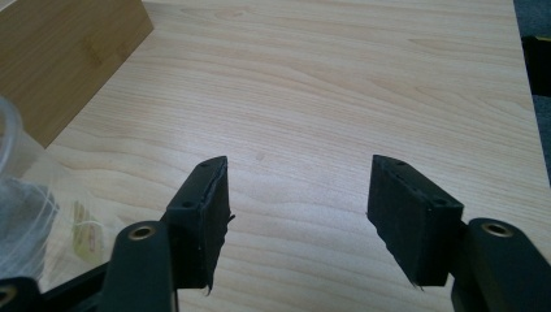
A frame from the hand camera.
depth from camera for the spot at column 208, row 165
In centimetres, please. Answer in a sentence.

Along the camera's viewing axis, the spot at column 208, row 165 is 9.5cm out.

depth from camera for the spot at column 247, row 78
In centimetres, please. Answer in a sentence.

Along the camera's viewing axis, the spot at column 247, row 78 is 22.2cm out.

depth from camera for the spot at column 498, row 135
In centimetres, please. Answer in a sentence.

Along the camera's viewing axis, the spot at column 498, row 135 is 17.7cm out.

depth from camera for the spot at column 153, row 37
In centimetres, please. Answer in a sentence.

Along the camera's viewing axis, the spot at column 153, row 37 is 26.2cm out.

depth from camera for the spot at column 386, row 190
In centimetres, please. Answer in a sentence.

Along the camera's viewing axis, the spot at column 386, row 190 is 8.9cm out.

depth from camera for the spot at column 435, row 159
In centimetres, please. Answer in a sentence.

Along the camera's viewing axis, the spot at column 435, row 159 is 17.2cm out.

